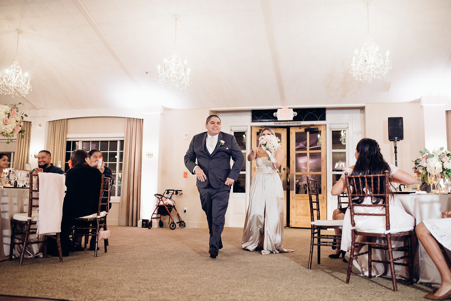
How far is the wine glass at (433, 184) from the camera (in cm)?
349.6
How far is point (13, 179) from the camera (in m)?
4.27
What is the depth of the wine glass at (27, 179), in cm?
438.3
